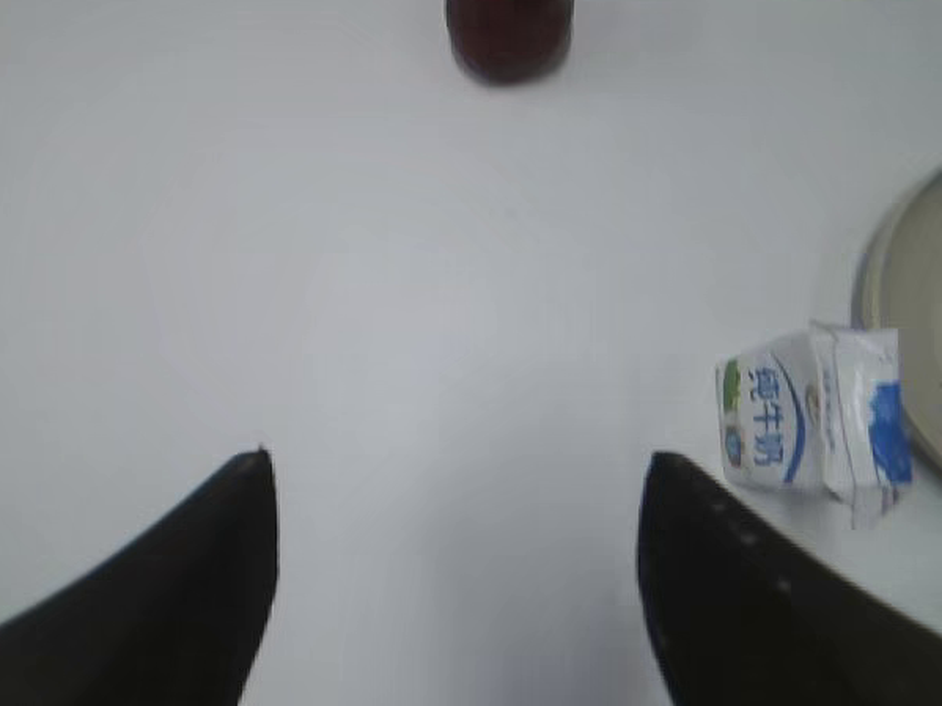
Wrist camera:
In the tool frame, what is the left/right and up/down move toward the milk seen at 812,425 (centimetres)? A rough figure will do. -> 12 cm right, 6 cm down.
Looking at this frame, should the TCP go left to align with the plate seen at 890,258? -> No.
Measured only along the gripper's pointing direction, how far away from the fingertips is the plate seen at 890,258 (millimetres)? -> Approximately 255 mm.
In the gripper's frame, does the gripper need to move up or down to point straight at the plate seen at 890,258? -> Down.
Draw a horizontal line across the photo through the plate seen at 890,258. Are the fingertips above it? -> No.
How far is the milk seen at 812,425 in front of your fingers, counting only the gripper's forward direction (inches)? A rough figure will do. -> Approximately 5 in.
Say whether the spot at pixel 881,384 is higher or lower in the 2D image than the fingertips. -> Higher.
